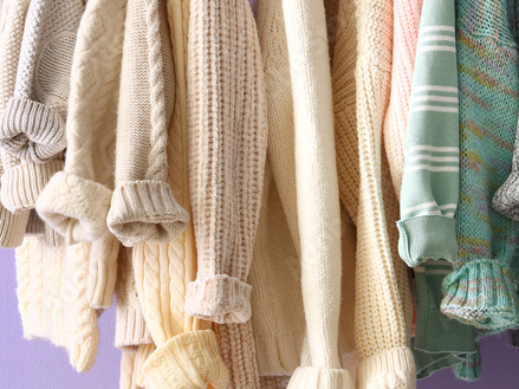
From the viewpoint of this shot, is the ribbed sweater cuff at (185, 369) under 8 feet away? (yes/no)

yes

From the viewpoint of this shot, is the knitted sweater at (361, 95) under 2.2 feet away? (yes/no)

no

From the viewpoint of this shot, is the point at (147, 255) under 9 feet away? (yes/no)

yes

